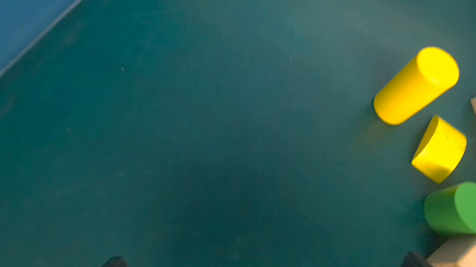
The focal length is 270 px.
In gripper coordinates, the vertical delta from the gripper's pointing axis to the yellow-green oblong block at (427, 76) is 2.4 cm up.
The distance between the lens and the yellow-green oblong block at (427, 76) is 17.7 cm.
The gap between the jaw tips and the lime oblong block at (460, 209) is about 14.4 cm.
I need to move sideways to line up with the yellow-green oblong block at (427, 76), and the move is 10.7 cm to the right.
